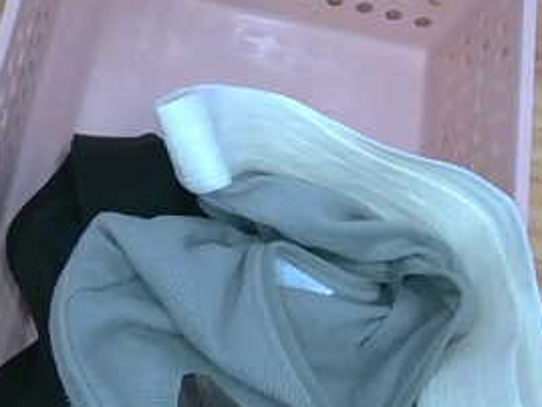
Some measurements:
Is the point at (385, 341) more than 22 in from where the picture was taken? no
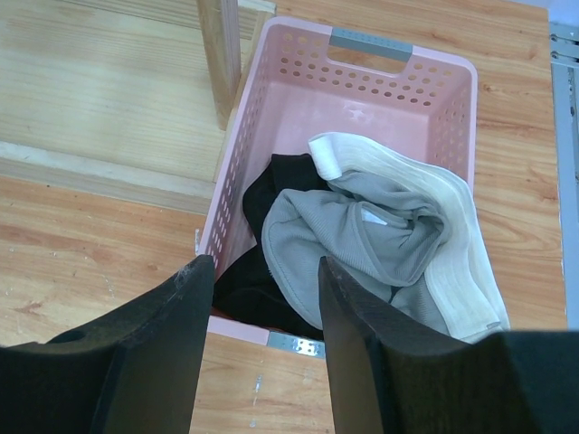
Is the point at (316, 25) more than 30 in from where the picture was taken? no
